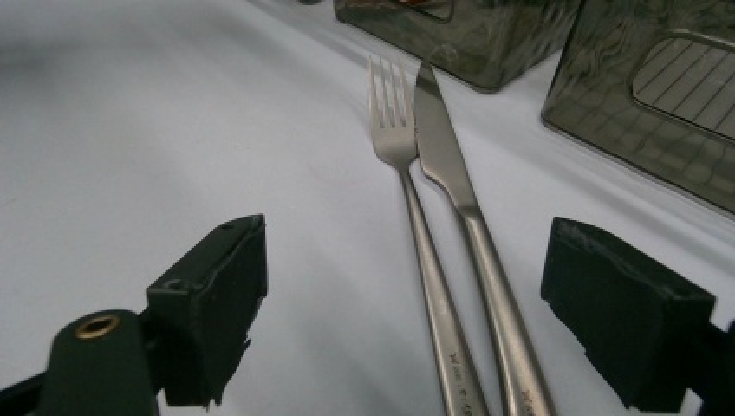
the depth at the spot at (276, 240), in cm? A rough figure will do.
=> 16 cm
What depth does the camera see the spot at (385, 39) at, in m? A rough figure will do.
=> 0.26 m
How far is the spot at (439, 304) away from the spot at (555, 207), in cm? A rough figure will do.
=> 7 cm
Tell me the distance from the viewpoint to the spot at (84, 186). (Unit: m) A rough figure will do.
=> 0.19 m
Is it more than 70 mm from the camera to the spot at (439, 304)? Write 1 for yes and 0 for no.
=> 1
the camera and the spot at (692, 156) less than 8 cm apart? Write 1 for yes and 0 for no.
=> 0
